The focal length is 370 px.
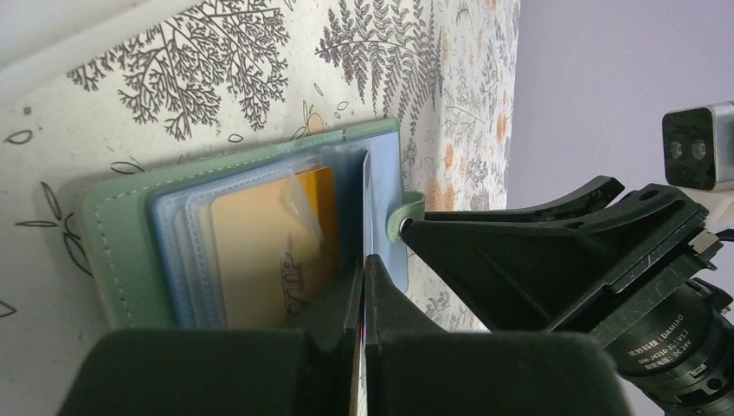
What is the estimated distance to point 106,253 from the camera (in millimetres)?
76

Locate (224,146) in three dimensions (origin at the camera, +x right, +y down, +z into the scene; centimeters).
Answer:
(-4.2, -1.9, 10.8)

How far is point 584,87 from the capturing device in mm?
592

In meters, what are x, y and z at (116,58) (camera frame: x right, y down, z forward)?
(-0.055, -0.033, 0.080)

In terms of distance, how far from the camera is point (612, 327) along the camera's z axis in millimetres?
167

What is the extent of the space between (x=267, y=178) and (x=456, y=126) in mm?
235

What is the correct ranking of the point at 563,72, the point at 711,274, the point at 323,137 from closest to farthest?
the point at 323,137 → the point at 711,274 → the point at 563,72

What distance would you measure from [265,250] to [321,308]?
0.04m

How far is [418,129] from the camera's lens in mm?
242

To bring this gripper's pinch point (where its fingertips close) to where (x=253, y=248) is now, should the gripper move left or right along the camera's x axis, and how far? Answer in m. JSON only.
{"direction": "left", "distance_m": 0.033}

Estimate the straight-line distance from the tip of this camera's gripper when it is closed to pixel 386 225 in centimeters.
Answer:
4.8

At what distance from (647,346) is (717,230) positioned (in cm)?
6.2

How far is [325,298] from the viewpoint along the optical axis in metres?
0.10

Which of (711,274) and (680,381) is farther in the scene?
(711,274)

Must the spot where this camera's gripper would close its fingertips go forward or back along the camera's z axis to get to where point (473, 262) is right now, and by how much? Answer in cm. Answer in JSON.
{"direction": "forward", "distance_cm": 3.8}

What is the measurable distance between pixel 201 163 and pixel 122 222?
25mm

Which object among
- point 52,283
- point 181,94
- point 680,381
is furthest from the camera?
point 680,381

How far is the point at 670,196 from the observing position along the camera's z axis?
0.15 meters

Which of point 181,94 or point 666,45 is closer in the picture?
point 181,94

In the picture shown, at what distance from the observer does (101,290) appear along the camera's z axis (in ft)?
0.25

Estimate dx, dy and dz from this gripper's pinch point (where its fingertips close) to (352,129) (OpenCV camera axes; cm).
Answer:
(-0.5, -5.5, 1.7)

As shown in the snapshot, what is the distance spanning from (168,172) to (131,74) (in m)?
0.02

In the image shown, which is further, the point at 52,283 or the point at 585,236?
the point at 585,236

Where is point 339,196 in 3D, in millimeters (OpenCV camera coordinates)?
(-12, -7, 157)

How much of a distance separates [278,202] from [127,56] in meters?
0.06

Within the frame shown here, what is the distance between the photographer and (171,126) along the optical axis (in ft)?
0.30

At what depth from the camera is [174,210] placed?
0.09 meters
